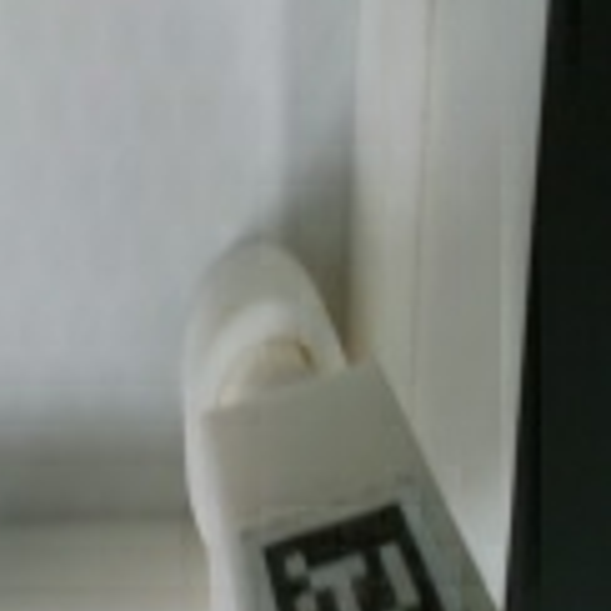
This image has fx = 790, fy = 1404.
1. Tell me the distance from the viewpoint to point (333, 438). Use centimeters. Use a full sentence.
Seen from the camera, point (333, 438) lies at a depth of 12.1cm.
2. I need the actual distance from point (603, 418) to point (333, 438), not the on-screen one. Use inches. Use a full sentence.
The actual distance between point (603, 418) and point (333, 438) is close to 3.7in.
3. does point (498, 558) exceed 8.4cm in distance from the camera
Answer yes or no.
yes
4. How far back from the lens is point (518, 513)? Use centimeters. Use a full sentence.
The z-distance from the camera to point (518, 513) is 18.8cm.
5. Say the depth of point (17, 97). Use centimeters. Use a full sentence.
Point (17, 97) sits 15.3cm from the camera.
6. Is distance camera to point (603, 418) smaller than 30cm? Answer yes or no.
yes
